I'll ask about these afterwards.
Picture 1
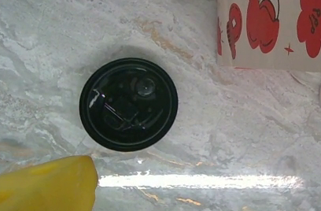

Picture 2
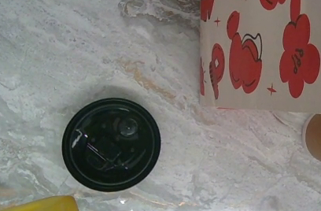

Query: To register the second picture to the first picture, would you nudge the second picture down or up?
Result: up
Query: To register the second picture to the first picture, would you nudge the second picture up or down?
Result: up
